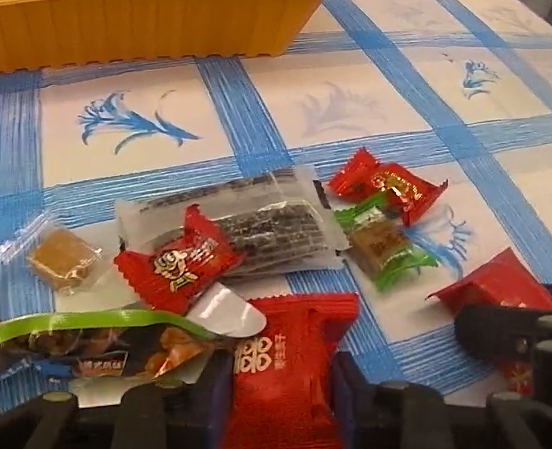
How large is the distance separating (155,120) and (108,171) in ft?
0.140

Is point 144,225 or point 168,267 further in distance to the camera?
point 144,225

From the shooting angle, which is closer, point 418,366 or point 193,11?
point 418,366

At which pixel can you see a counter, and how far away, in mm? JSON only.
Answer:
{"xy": [436, 91], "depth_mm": 314}

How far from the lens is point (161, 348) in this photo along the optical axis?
0.161 metres

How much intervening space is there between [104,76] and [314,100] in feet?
0.403

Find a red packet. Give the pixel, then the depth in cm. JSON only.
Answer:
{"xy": [281, 380], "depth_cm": 15.0}

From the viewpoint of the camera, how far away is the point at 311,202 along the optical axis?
0.211 m

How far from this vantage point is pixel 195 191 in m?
0.204

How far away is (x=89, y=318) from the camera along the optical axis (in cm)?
14.8

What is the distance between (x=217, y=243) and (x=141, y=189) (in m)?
0.071

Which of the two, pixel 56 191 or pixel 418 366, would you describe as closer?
pixel 418 366

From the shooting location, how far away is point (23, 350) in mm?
140

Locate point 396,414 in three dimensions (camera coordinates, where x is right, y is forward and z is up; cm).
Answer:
(2.4, 9.4, -3.7)

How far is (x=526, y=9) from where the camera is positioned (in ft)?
1.456

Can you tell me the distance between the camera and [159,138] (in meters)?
0.252

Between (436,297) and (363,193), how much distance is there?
0.058 meters

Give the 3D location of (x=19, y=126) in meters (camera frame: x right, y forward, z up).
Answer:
(-0.136, 0.246, 0.053)

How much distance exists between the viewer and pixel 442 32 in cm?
37.3
